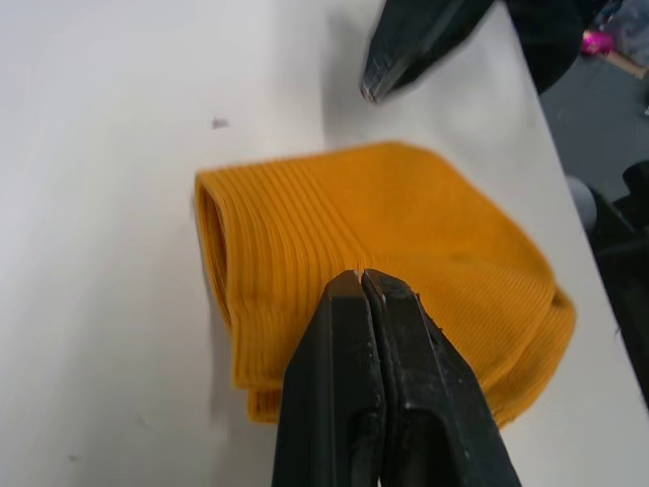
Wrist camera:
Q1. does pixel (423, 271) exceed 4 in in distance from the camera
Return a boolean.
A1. true

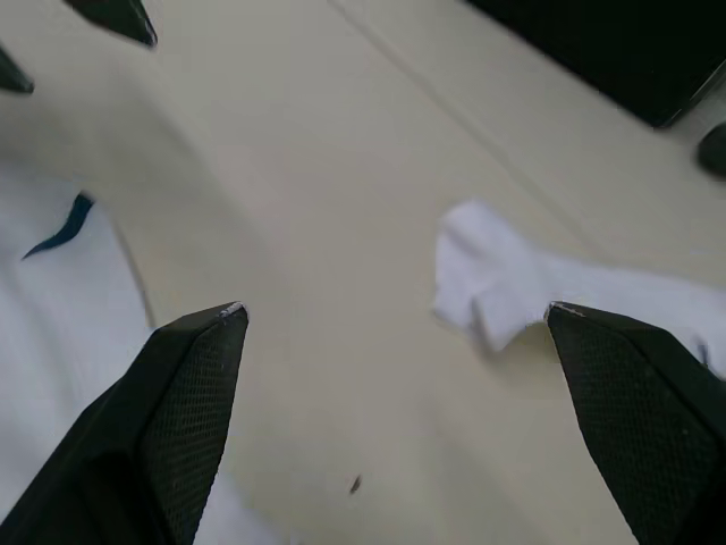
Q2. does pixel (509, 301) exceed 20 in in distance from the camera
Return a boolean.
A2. false

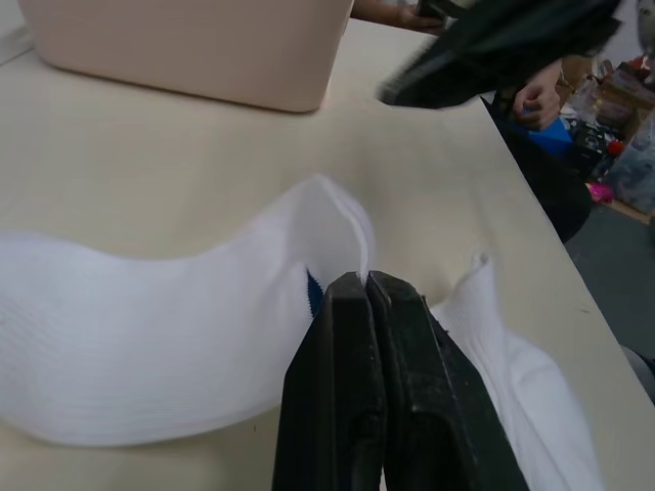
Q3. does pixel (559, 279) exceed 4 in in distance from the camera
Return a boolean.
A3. true

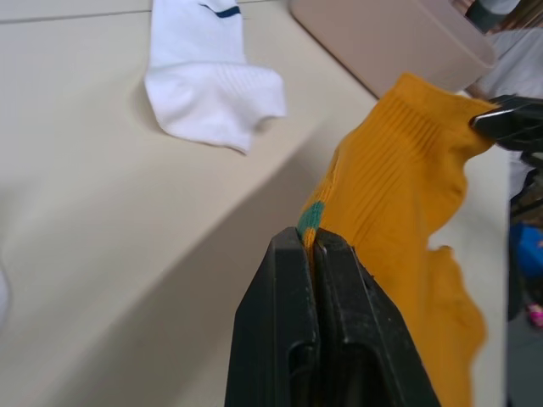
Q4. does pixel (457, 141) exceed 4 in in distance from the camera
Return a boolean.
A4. true

